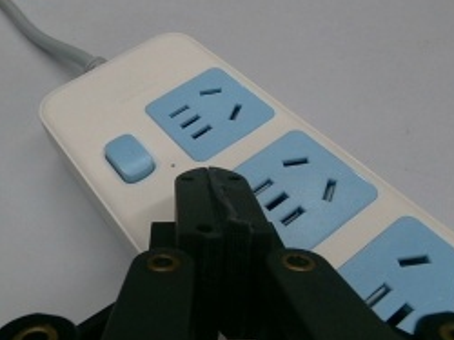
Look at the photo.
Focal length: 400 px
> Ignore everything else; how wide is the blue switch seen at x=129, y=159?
1.1 centimetres.
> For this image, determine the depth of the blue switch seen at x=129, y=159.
12.6 centimetres.
